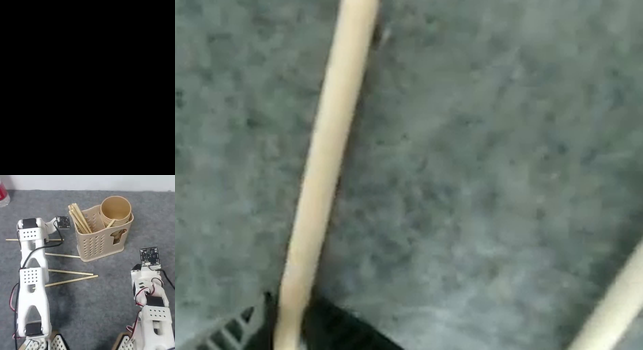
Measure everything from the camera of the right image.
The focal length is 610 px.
Question: Length of the straight line joining pixel x=267, y=234 and the wooden chopstick seen at x=326, y=139 (mm)? No need to be exact. Tell me briefly.
Answer: It comes to 28 mm.

Question: Length of the straight line joining pixel x=284, y=319 and pixel x=537, y=183 (mm)? No need to be exact. Tell me briefly.
Answer: It comes to 62 mm.

Question: Length of the straight line joining pixel x=472, y=60 and pixel x=302, y=139 (mm)? No need to be exact. Tell me briefly.
Answer: It comes to 38 mm.

